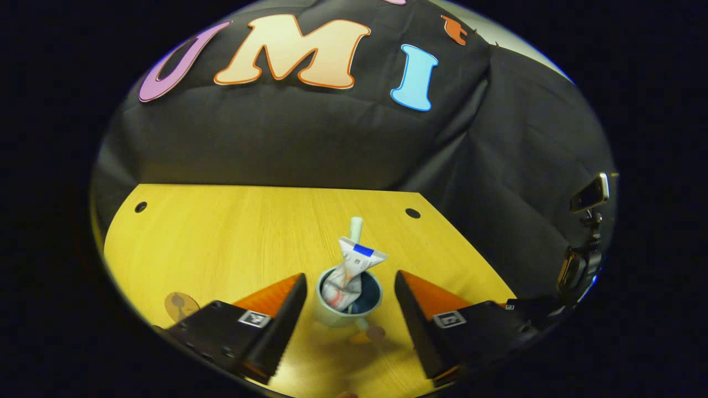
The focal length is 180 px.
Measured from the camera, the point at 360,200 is 21.6 inches away.
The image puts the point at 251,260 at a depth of 10.1 inches.
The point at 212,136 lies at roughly 12.2 inches from the camera.
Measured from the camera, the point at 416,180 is 26.7 inches away.
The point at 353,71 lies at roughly 13.3 inches from the camera.
